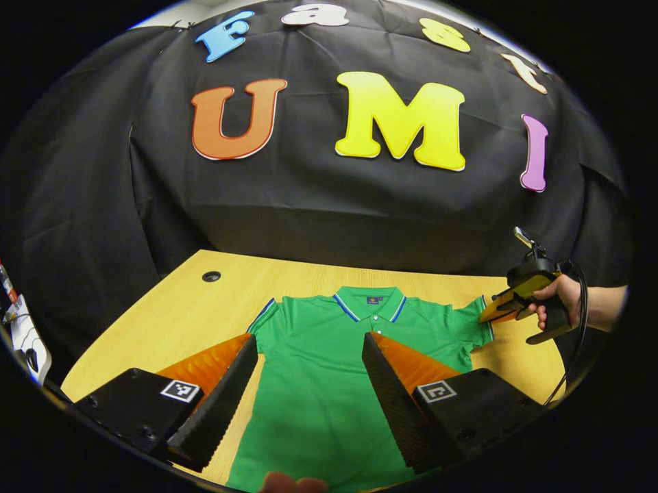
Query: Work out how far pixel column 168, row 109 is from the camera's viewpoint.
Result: 420 mm.
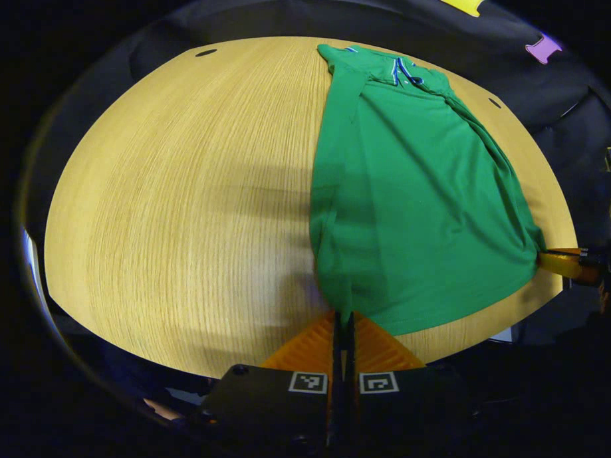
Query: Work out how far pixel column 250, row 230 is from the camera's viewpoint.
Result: 156 mm.
